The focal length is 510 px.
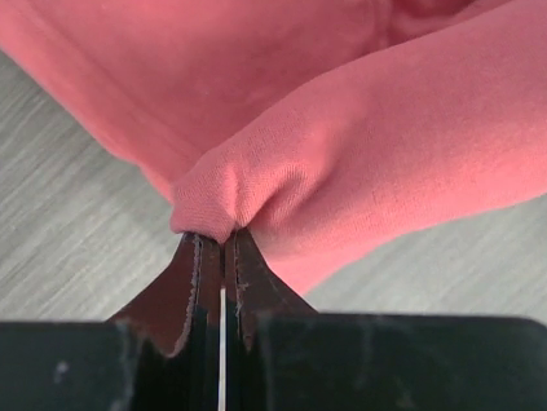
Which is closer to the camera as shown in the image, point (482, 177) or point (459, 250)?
point (482, 177)

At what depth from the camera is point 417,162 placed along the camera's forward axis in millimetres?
150

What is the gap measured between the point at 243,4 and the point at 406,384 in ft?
0.698

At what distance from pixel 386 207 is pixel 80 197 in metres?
0.150

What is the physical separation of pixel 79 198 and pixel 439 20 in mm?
187

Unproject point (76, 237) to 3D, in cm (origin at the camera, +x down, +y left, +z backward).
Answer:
(1.6, 9.6, -24.2)

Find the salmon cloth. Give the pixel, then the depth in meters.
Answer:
(243, 53), 0.228 meters

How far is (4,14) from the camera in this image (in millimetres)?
192

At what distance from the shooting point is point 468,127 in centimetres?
15.1

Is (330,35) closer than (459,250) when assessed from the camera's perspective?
Yes

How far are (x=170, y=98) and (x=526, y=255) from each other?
243mm

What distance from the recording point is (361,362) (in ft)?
0.111

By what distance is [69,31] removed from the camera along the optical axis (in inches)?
7.97

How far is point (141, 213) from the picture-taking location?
0.247 meters

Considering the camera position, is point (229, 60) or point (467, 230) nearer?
point (229, 60)

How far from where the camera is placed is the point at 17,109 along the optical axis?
213mm

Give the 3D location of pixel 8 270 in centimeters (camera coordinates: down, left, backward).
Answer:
(3.2, 12.9, -23.8)

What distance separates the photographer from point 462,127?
151mm
